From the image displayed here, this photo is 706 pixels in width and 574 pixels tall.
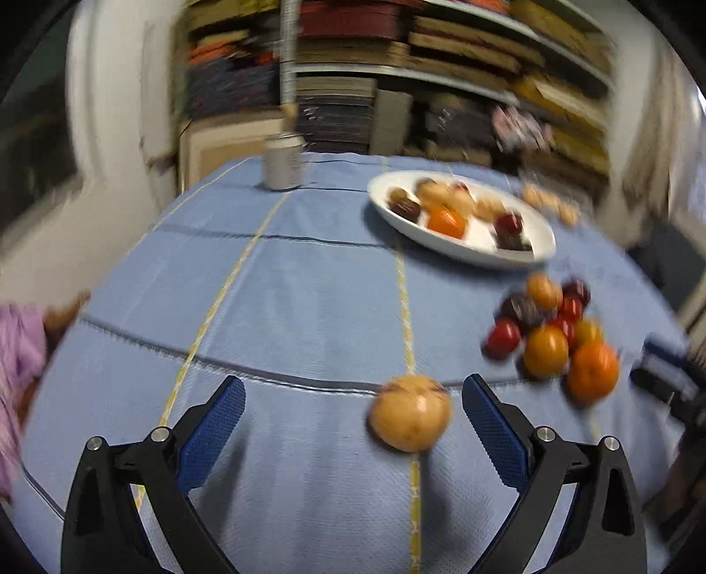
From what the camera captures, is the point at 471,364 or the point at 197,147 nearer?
the point at 471,364

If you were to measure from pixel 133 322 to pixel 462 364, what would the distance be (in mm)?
276

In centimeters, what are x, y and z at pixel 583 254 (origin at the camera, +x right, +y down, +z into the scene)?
(40.0, -8.0, 34.2)

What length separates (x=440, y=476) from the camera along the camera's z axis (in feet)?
0.414

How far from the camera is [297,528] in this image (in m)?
0.101

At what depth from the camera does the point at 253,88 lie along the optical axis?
40.32 inches

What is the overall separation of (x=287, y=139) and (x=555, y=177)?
1470 millimetres

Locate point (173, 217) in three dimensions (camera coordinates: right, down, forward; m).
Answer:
(-0.258, -0.119, 0.312)

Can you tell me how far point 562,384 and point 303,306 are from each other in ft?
0.753

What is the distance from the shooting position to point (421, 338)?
0.201 m

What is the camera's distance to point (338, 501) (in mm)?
115

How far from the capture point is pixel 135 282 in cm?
21.3

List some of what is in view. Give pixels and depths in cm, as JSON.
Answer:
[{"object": "blue tablecloth", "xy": [287, 309], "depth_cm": 21.4}]

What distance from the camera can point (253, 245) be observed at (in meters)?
0.281

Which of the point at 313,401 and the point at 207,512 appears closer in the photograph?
the point at 207,512

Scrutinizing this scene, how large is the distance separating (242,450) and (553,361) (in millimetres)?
216

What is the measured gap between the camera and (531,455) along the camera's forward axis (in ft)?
0.188

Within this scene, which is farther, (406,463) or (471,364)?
(471,364)
